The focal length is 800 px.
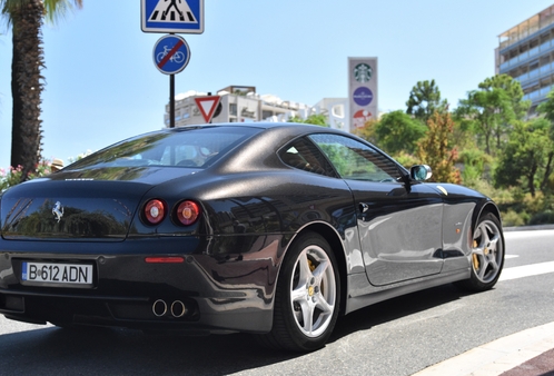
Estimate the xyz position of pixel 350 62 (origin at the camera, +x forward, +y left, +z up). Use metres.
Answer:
(40.14, -3.70, 6.25)

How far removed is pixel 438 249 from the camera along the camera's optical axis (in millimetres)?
5990

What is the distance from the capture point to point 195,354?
4.59 metres

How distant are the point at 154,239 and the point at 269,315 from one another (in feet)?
2.46

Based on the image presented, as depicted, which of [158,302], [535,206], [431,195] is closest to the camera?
[158,302]

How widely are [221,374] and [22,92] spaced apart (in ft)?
47.3

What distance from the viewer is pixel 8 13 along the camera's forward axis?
1783 centimetres

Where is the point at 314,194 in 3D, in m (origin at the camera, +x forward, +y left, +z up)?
(4.63, -0.22, -0.04)

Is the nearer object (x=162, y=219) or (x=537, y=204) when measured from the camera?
(x=162, y=219)

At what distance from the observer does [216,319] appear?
398cm

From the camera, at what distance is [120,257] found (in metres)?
3.94

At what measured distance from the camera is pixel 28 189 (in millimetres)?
4417

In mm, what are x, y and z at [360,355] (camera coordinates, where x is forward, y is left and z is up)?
(4525, -476, -949)

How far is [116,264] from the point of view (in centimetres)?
395

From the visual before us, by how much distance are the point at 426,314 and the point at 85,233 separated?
2842 millimetres

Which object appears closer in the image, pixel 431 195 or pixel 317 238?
pixel 317 238

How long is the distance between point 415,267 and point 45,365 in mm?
2635

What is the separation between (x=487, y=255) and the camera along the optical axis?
6944 mm

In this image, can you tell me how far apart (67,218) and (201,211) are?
0.75 meters

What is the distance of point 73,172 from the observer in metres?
4.61

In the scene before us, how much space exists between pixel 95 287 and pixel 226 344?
44.6 inches

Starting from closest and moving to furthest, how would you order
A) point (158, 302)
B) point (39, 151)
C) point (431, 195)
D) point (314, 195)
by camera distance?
point (158, 302)
point (314, 195)
point (431, 195)
point (39, 151)

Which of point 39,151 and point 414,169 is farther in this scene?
point 39,151
